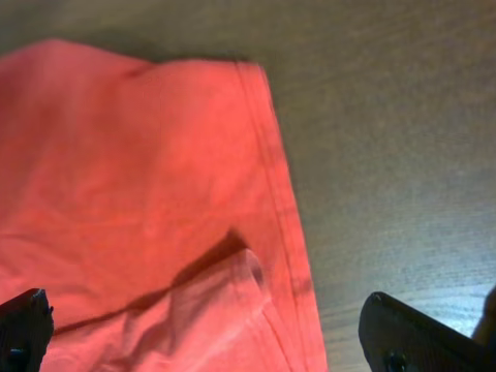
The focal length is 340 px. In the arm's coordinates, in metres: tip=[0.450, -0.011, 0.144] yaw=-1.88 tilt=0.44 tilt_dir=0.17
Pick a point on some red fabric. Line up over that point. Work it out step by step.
Red fabric: at (83, 177)
Where the gripper would land: (251, 225)
Error right in the picture ≈ -0.135 m
Error up in the picture ≈ 0.034 m
Picture right, in the arm's axes = (cos(yaw), sin(yaw)) = (cos(-1.88), sin(-1.88)) = (-0.304, -0.953)
Picture up, in the arm's axes = (-sin(yaw), cos(yaw)) = (0.953, -0.304)
Move = error right × picture right + error up × picture up = -0.135 × (-0.304, -0.953) + 0.034 × (0.953, -0.304) = (0.073, 0.118) m
Target = tip + move = (0.450, -0.011) + (0.073, 0.118) = (0.523, 0.107) m
Length of the move = √(0.073² + 0.118²) = 0.139 m
Lined up before the move (within 0.02 m)? 0.139 ≥ 0.02, so no
